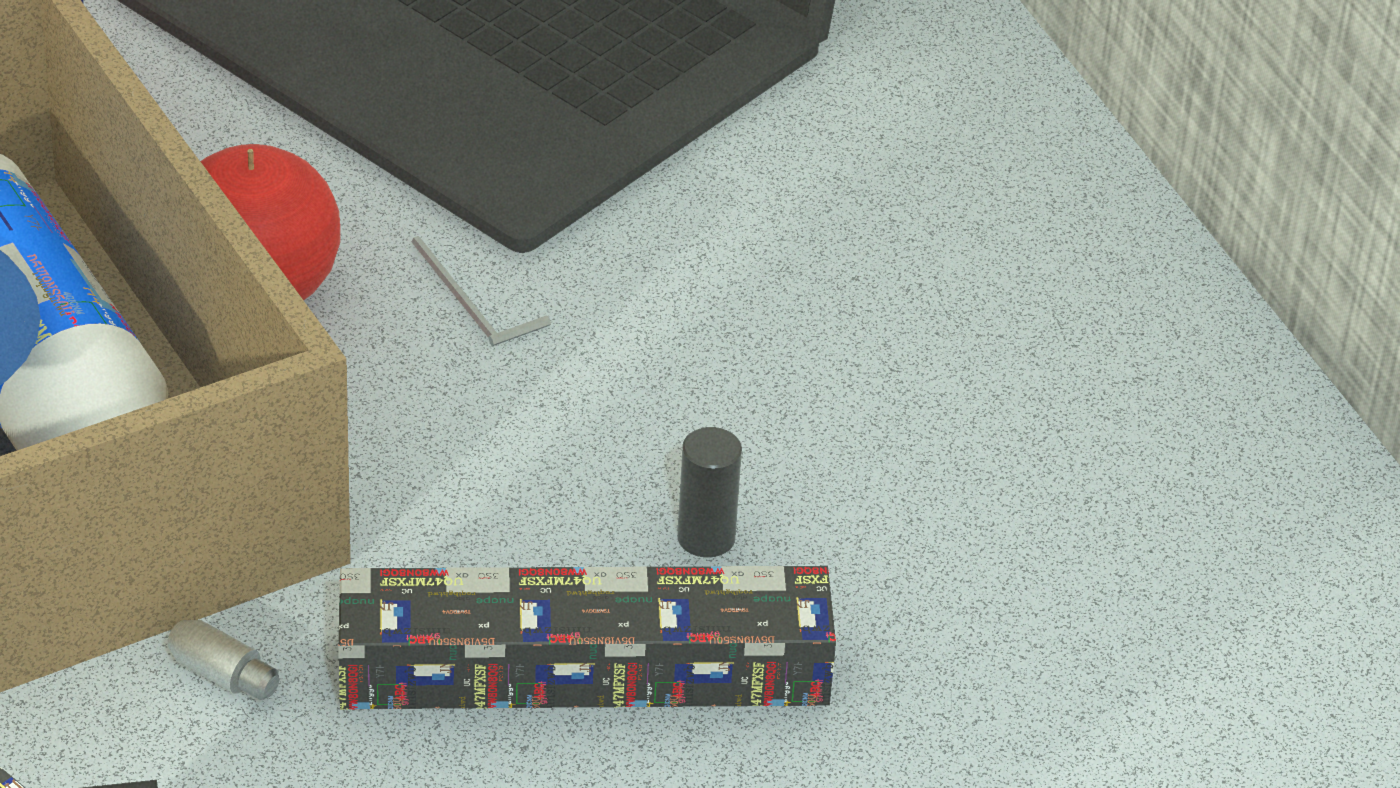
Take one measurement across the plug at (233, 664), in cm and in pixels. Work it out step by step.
Actual size: about 5.2 cm
Opposite edges: (171, 630), (275, 688)
Size in pixels = sqrt((275 - 171)^2 + (688 - 630)^2) = 119 px
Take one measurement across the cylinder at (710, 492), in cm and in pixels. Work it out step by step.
Actual size: about 2.5 cm
Opposite edges: (680, 490), (738, 494)
Size in pixels = sqrt((738 - 680)^2 + (494 - 490)^2) = 58 px
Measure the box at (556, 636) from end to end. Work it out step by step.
Actual size: about 20.3 cm
Opposite edges: (339, 638), (834, 635)
Size in pixels = sqrt((834 - 339)^2 + (638 - 635)^2) = 495 px
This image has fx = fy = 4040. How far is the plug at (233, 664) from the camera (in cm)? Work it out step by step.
Distance from the camera = focal length * actual size / size in pixels = 4040 * 5.2 / 119 = 176.5 cm
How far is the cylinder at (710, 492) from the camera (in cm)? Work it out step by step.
Distance from the camera = focal length * actual size / size in pixels = 4040 * 2.5 / 58 = 174.1 cm
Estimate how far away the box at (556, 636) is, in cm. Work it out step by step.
Distance from the camera = focal length * actual size / size in pixels = 4040 * 20.3 / 495 = 165.7 cm
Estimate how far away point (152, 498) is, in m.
1.649
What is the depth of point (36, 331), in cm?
170.1
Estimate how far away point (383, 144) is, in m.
1.925
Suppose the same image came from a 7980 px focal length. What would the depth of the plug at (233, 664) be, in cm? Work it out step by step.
Distance from the camera = focal length * actual size / size in pixels = 7980 * 5.2 / 119 = 348.7 cm
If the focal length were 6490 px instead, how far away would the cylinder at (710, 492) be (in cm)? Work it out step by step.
Distance from the camera = focal length * actual size / size in pixels = 6490 * 2.5 / 58 = 279.7 cm
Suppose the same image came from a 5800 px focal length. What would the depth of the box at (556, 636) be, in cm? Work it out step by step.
Distance from the camera = focal length * actual size / size in pixels = 5800 * 20.3 / 495 = 237.9 cm
